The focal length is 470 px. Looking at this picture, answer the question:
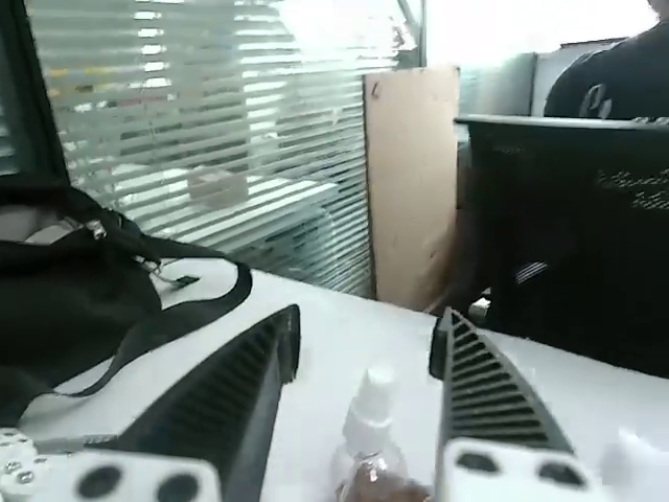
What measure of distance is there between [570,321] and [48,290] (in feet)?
2.017

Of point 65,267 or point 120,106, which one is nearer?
point 65,267

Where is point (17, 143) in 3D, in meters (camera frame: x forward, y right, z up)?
(0.616, -0.426, 0.141)

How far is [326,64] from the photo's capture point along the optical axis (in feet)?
3.325

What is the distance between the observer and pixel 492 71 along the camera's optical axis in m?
1.556

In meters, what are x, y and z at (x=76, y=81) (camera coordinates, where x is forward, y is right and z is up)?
(0.661, -0.373, 0.238)

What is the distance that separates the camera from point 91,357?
50.8cm

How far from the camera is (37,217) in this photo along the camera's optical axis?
0.532m

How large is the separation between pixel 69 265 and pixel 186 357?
0.156 m

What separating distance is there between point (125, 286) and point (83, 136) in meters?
0.277

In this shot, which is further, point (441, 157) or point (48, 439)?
point (441, 157)

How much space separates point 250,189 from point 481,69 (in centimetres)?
96.1

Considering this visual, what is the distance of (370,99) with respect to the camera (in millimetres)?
1026

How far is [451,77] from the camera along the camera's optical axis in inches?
47.25

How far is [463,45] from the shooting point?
4.638ft

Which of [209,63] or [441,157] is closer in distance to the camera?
[209,63]

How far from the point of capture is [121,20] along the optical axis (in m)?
0.697

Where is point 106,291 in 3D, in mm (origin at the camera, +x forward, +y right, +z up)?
(522, -261, -44)

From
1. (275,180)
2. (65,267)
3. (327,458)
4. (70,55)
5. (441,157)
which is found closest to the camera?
(327,458)

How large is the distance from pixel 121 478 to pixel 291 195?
95.2 centimetres

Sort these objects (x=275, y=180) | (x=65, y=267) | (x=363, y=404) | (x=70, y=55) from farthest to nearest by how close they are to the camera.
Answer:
(x=275, y=180) > (x=70, y=55) > (x=65, y=267) > (x=363, y=404)

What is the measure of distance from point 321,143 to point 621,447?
0.826m

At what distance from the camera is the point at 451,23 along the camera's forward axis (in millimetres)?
1344
